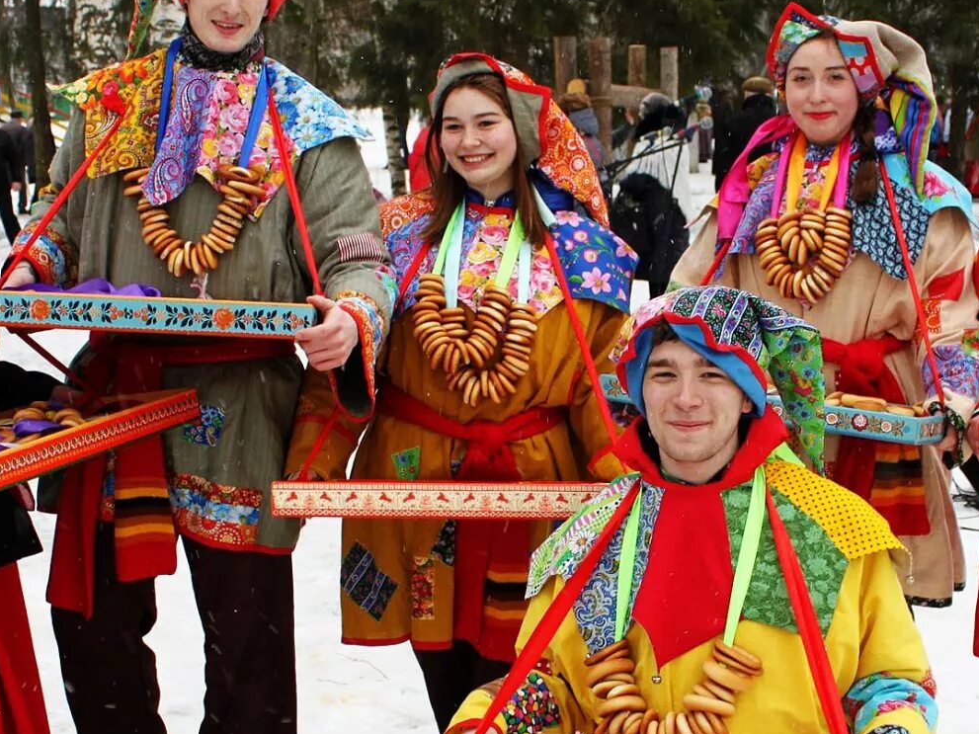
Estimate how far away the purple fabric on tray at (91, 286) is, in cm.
315.8
